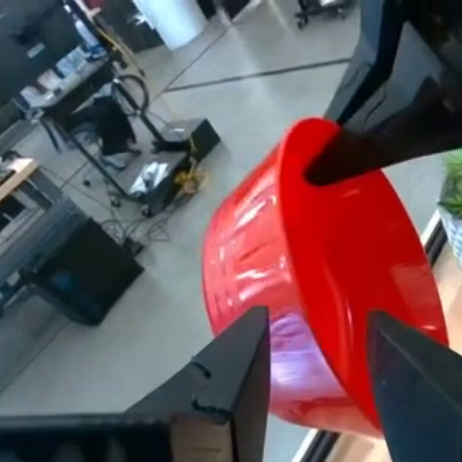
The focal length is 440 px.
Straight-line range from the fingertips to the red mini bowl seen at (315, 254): 10 centimeters.
